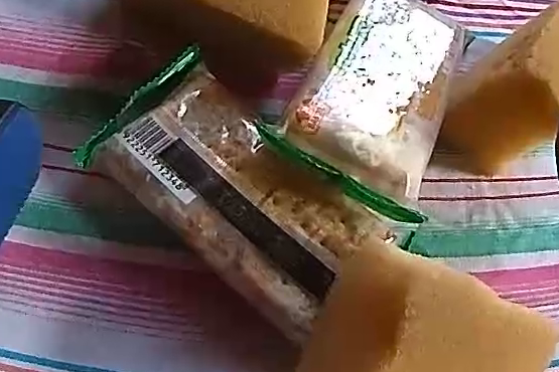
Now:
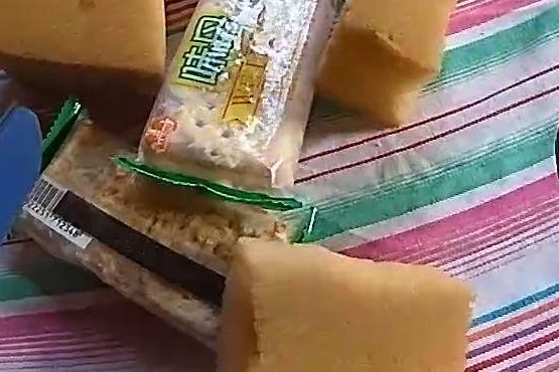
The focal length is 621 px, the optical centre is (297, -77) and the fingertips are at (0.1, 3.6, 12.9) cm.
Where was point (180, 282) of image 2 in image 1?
[284, 264]
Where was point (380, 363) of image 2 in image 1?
out of view
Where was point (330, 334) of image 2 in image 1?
[455, 344]
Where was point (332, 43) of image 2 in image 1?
[463, 84]
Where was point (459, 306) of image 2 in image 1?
[549, 344]
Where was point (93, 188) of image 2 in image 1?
[206, 144]
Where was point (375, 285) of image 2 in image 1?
[503, 305]
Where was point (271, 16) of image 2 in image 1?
[416, 39]
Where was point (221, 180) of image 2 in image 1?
[353, 175]
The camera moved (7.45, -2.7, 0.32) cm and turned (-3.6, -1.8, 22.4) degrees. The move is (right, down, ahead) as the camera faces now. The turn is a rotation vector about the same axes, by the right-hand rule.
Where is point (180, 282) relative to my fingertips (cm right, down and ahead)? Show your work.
Same point in image 1: (284, 264)
Lens distortion: too large to triangulate
Estimated depth ≈ 16.7 cm
Right of the camera ≈ -3.6 cm
Down from the camera ≈ 11.1 cm
Offset = (right, down, depth) − fingertips = (-3.6, 11.1, 16.7) − (0.1, 3.6, 12.9) = (-3.7, 7.5, 3.8) cm
Between the fingers? no
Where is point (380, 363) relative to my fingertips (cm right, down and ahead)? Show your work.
Same point in image 1: out of view, so can't triangulate
Estimated depth ≈ 12.8 cm
Right of the camera ≈ 2.1 cm
Down from the camera ≈ 11.2 cm
Offset = (right, down, depth) − fingertips = (2.1, 11.2, 12.8) − (0.1, 3.6, 12.9) = (2.0, 7.6, -0.1) cm
Between the fingers? no
